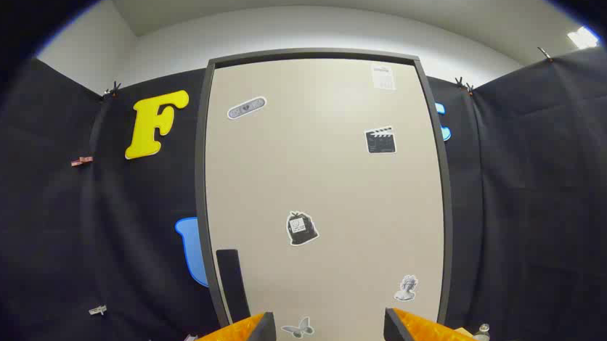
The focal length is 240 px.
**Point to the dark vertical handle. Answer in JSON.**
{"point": [233, 284]}

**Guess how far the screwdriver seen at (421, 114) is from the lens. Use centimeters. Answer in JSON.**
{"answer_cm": null}

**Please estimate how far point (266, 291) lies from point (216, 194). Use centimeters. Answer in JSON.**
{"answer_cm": 17.5}

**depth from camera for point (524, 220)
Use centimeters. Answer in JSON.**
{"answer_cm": 67.6}

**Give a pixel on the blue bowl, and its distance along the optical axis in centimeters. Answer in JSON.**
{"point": null, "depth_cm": null}

